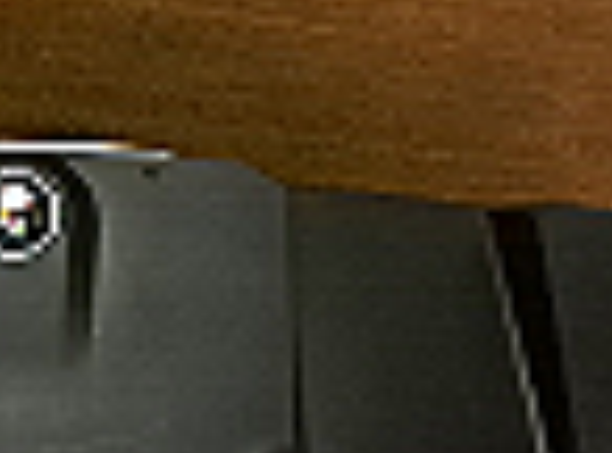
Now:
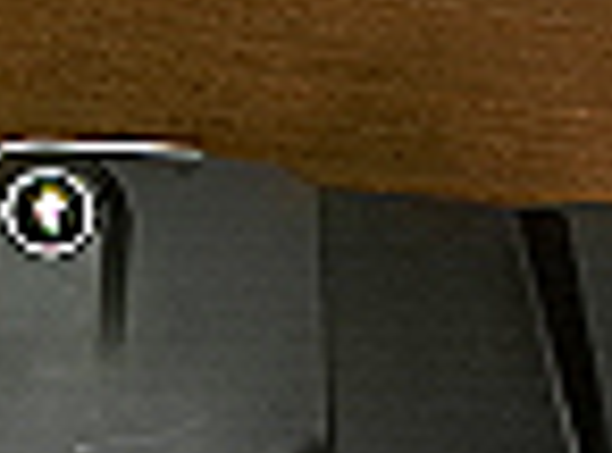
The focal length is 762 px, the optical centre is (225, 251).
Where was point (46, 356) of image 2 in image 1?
[11, 361]
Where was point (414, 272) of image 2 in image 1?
[385, 275]
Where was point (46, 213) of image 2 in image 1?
[12, 214]
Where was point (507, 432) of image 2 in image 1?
[476, 434]
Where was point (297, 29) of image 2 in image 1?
[273, 30]
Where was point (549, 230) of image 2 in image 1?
[516, 229]
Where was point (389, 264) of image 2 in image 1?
[360, 266]
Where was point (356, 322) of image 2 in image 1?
[326, 325]
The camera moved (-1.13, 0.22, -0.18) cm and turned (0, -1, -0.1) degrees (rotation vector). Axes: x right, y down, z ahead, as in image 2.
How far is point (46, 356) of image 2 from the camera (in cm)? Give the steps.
Same point in image 1: (11, 361)
Lens distortion: small
Corrected for the turn = (11, 361) rotated by (0, 1, 0.1) degrees = (25, 360)
Shift in x = 25 - 46 = -21 px
Pixels from centre = 25 - 225 = -200 px
Depth = (focal length * move right - pixels from centre * move ahead) / shift = (762 * (-1.13) - (-200) * (-0.18)) / (-21) = (-861.06 - 36) / (-21) = -897.06 / (-21) = 42.7 cm
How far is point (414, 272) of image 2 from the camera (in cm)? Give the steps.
Same point in image 1: (385, 275)
Lens distortion: small
Corrected for the turn = (385, 275) rotated by (0, 1, 0.1) degrees = (399, 275)
Shift in x = 399 - 414 = -15 px
Pixels from centre = 399 - 225 = 174 px
Depth = (focal length * move right - pixels from centre * move ahead) / shift = (762 * (-1.13) - 174 * (-0.18)) / (-15) = (-861.06 - (-31.32)) / (-15) = -829.74 / (-15) = 55.3 cm
